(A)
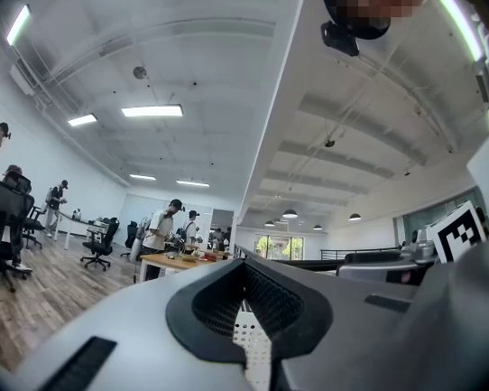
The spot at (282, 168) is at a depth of 15.1 feet.
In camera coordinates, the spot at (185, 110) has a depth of 8.6 feet.
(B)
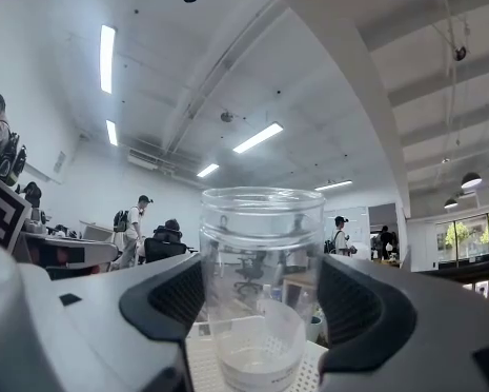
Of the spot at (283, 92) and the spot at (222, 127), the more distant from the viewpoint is the spot at (222, 127).
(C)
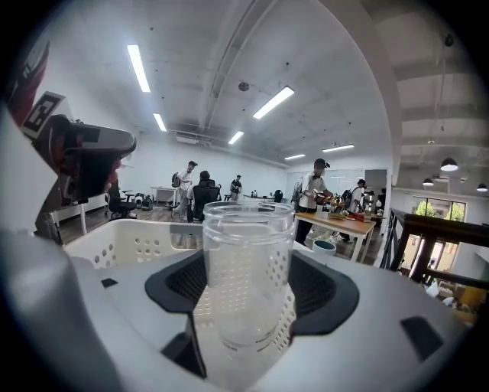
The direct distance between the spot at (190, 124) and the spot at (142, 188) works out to 11.1 feet.
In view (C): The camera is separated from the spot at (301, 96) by 7.8 feet.
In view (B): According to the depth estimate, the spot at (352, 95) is 7.0 feet from the camera.
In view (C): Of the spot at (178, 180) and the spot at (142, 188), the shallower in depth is the spot at (178, 180).
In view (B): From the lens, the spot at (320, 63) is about 5.7 feet away.
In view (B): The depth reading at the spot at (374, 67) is 1.9 feet.
